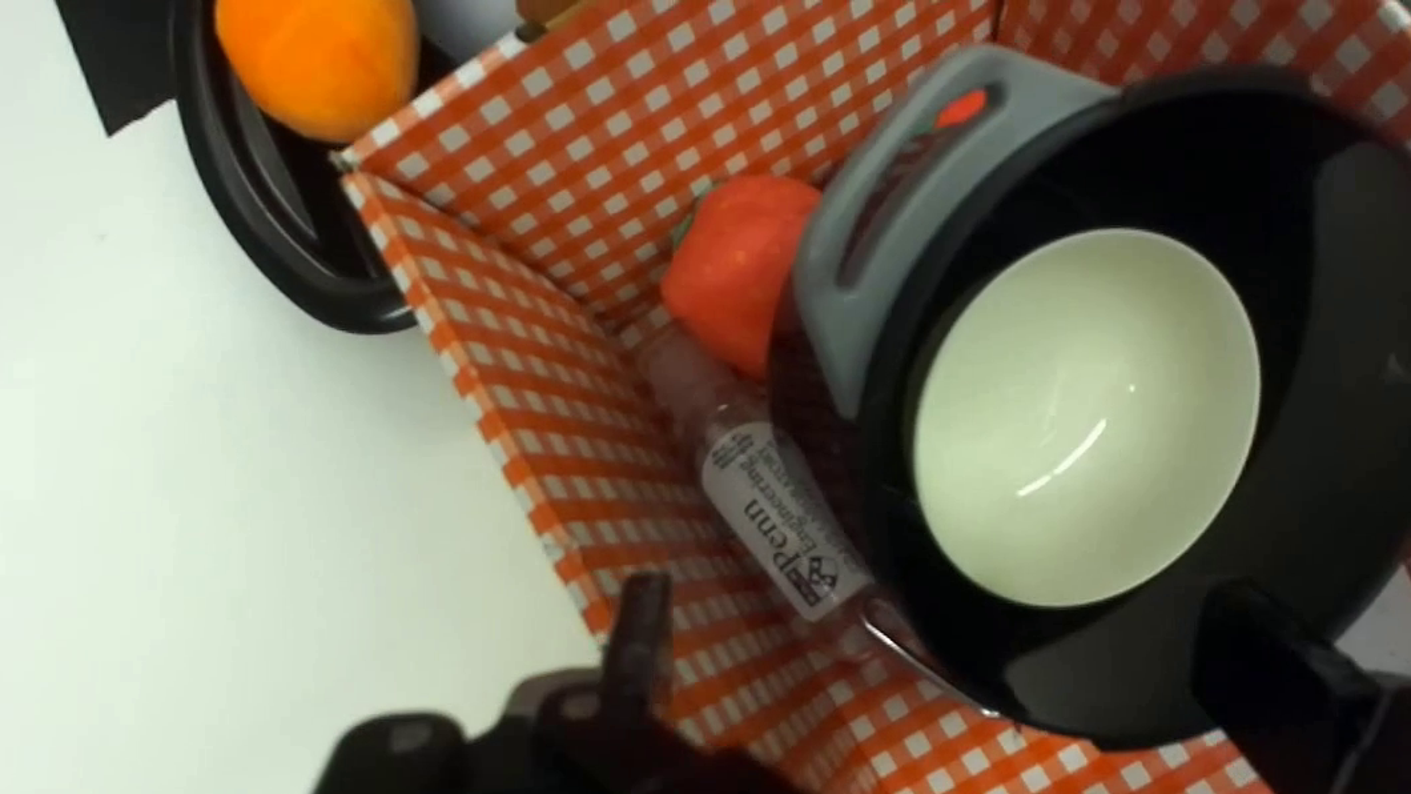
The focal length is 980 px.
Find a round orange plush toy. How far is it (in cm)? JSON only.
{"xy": [320, 51], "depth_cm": 27.3}
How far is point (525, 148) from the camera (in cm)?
20.7
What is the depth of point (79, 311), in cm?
32.3
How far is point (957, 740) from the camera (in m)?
0.258
